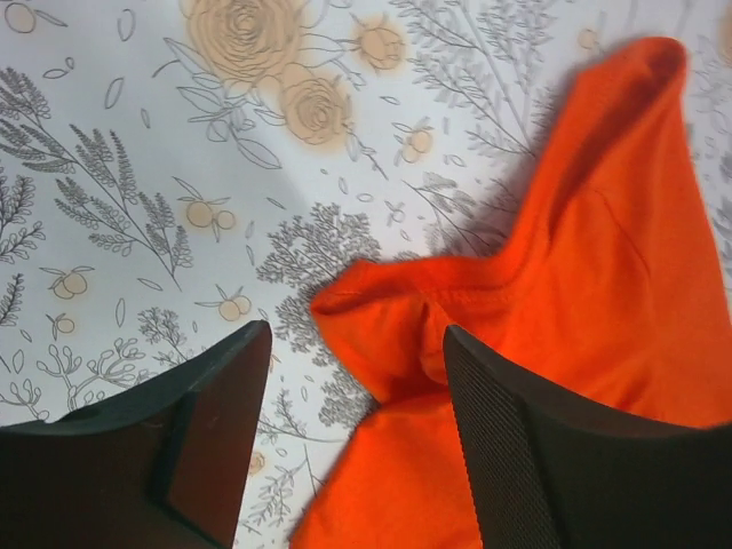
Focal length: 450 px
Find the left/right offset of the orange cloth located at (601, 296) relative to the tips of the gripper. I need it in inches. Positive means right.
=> 5.7
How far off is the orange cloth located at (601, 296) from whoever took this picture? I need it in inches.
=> 10.4
